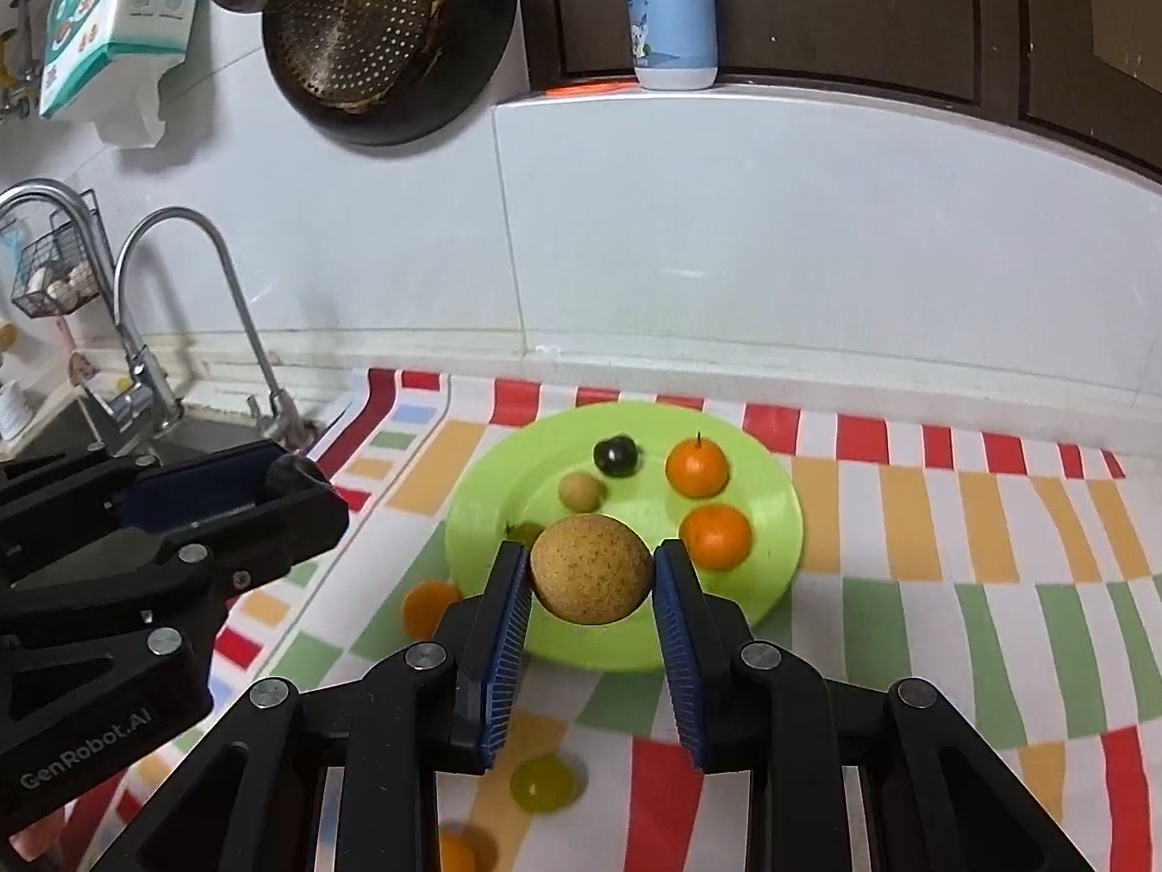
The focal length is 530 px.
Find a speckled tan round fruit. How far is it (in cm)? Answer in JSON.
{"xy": [590, 567], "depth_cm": 10.9}
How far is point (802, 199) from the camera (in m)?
0.318
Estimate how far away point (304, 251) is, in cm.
44.0
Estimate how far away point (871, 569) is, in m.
0.283
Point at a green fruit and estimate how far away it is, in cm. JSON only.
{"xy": [543, 779], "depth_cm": 18.7}
